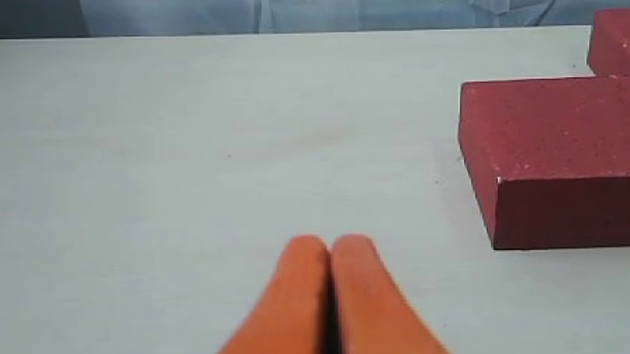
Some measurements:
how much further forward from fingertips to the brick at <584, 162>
Approx. 9.9 inches
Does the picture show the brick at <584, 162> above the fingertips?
Yes
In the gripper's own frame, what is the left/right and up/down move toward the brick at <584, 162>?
5.7 inches to the right; 3.7 inches down
